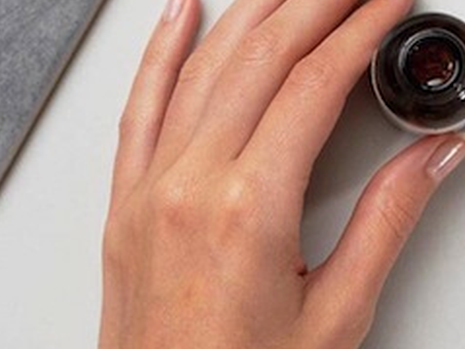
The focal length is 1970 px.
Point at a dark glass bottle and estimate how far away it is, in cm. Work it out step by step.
Pixel: (430, 73)
Edge pixels: (417, 133), (446, 14)
Apparent size = sqrt((446 - 417)**2 + (133 - 14)**2) = 122 px
Actual size ~ 3.6 cm
Depth = focal length * actual size / apparent size = 1970 * 3.6 / 122 = 58.1 cm
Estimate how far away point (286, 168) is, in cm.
57.2
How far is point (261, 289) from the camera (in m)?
0.57
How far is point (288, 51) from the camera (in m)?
0.58
